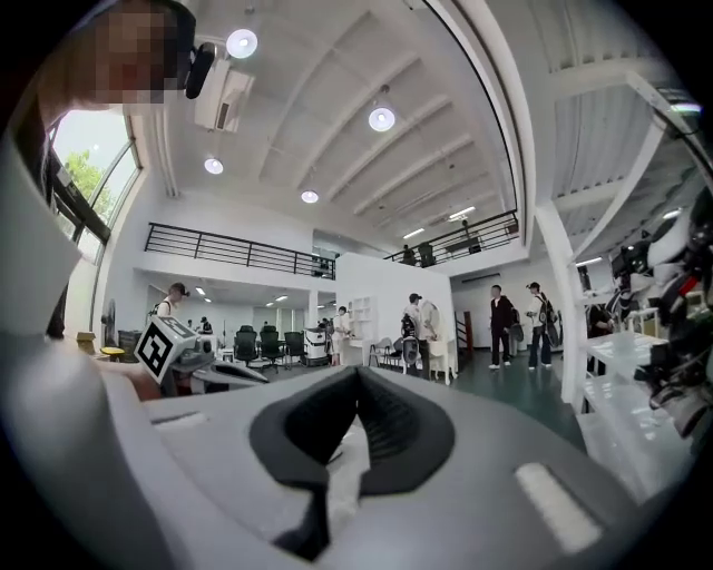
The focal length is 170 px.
Which lies at a shorter distance from the camera: the spot at 244,148 or the spot at 462,174? Answer: The spot at 244,148 is closest.
Which lies at a shorter distance from the camera: the spot at 498,381 or the spot at 475,167? Answer: The spot at 498,381 is closest.
Which lies at a shorter distance from the camera: the spot at 328,200 or the spot at 452,172? Answer: The spot at 452,172 is closest.
Please report the distance between the lens and the spot at 423,196. A rough figure will do. Answer: I'd estimate 6.5 metres.
